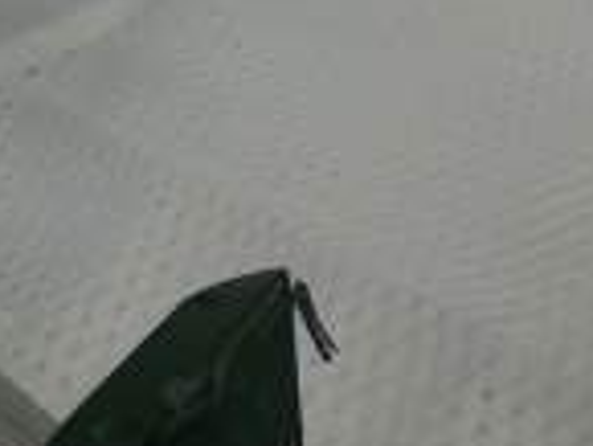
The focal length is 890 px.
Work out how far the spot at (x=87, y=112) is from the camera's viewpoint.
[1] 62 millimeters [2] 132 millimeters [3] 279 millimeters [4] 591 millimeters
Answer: 3
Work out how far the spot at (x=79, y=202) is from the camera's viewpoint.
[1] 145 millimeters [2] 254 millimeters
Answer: 2
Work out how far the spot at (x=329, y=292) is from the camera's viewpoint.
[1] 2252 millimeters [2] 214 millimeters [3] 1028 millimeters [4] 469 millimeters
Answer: 2
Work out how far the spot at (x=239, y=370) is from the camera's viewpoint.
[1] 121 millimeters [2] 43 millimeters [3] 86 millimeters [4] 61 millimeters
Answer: 3
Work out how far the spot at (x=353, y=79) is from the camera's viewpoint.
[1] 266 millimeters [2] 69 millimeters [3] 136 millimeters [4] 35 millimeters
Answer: 1
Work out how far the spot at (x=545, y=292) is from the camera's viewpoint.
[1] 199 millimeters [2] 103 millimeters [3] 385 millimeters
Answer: 1
